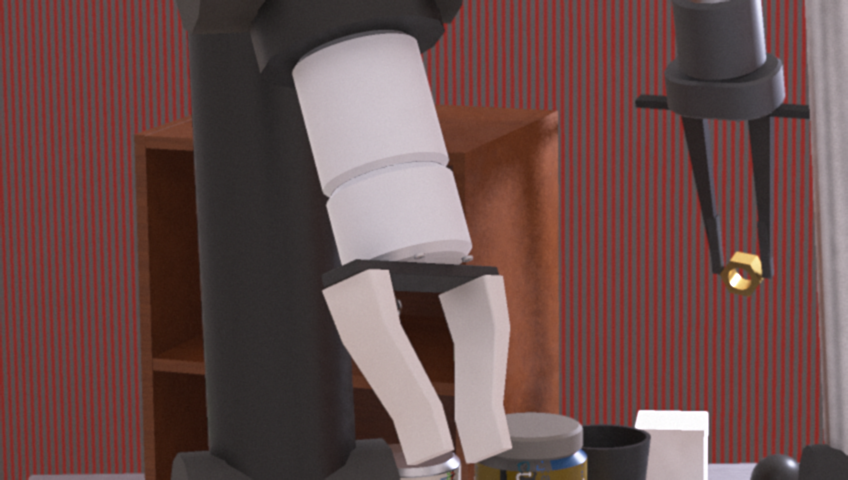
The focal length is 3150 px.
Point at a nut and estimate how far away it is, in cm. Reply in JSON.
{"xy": [736, 281], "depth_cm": 218.1}
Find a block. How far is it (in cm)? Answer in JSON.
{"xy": [675, 444], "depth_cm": 227.1}
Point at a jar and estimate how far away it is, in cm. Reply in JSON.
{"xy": [538, 450], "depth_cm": 188.8}
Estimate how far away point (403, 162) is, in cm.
134.7
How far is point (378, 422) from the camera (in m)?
2.194
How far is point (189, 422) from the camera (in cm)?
211.2
